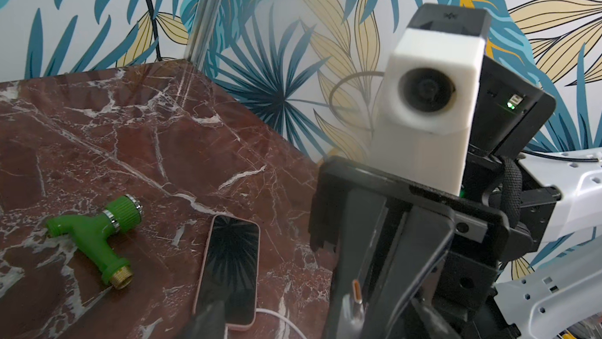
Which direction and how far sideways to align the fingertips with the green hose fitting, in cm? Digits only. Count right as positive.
-24.7

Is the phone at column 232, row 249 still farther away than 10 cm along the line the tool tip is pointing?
yep

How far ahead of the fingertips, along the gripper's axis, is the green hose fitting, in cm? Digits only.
18.7

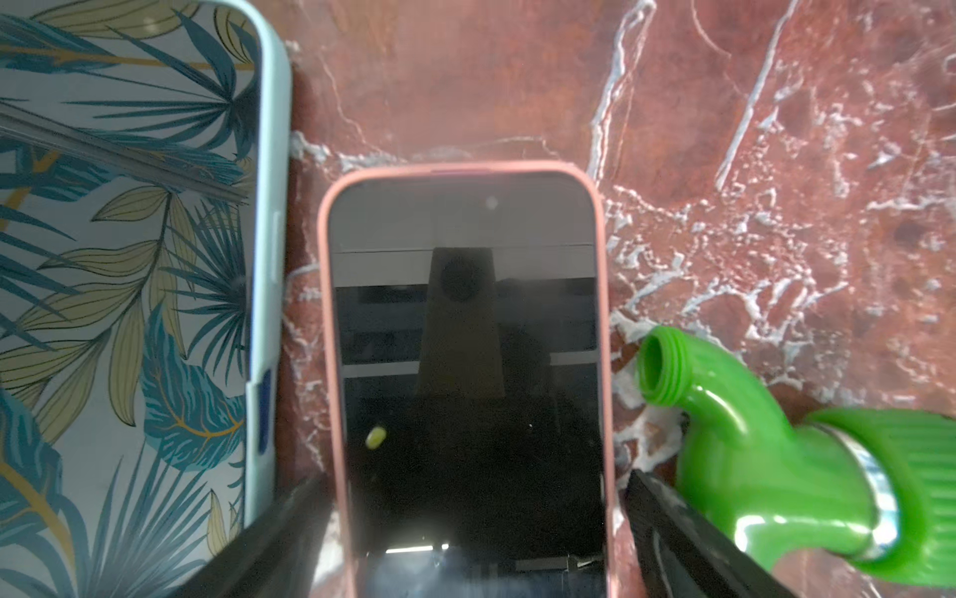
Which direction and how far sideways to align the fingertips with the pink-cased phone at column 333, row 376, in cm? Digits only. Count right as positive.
-4.0

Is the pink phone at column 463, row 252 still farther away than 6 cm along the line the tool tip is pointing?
nope

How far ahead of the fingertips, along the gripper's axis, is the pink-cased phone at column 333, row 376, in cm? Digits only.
1.0

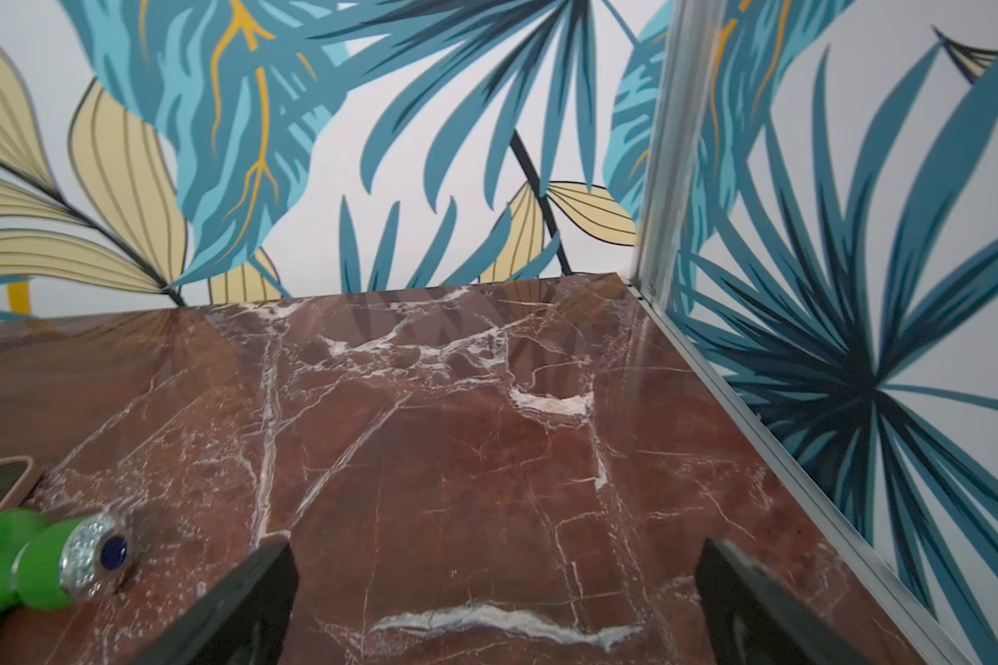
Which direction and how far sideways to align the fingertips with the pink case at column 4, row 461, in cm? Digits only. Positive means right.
-32.3

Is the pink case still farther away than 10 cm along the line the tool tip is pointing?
yep

